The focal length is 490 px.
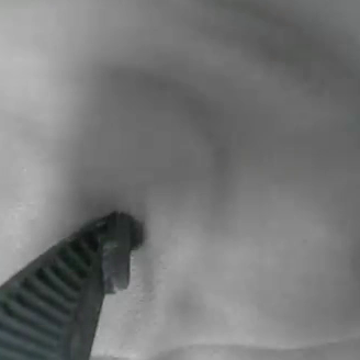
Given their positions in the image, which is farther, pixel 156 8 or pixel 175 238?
pixel 175 238

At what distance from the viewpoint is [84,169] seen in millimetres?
125

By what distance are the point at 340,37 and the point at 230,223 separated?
5.2cm

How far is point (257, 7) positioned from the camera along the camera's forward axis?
0.107 m

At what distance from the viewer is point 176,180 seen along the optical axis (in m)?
0.125

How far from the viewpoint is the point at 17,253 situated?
0.435ft

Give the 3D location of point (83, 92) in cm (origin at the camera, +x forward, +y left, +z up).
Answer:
(11.7, 2.3, 2.1)

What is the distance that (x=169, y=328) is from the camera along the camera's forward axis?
138mm

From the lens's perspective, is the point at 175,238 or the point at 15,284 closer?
the point at 15,284

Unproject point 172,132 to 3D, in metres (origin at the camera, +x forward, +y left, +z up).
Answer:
(0.121, 0.002, 0.012)

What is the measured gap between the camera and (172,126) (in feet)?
0.394

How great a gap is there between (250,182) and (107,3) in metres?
0.055

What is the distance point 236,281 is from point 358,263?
0.102 feet

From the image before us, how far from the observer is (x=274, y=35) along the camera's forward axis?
110mm

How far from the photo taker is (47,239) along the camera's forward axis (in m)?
0.131

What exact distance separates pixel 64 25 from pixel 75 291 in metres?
0.059
